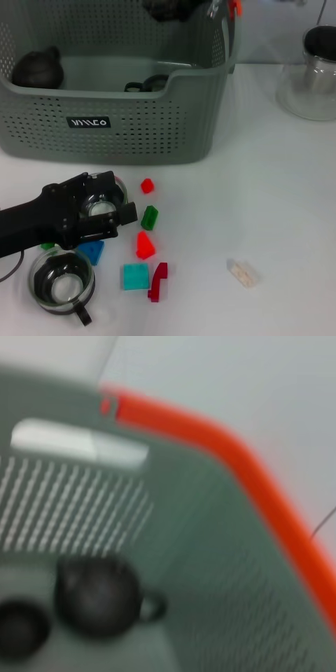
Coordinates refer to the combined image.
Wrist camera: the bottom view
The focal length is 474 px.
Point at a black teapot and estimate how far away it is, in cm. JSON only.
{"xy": [97, 597], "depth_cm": 41.2}
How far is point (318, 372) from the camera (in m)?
0.388
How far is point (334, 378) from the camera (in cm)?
37.7
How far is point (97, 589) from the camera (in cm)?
41.3
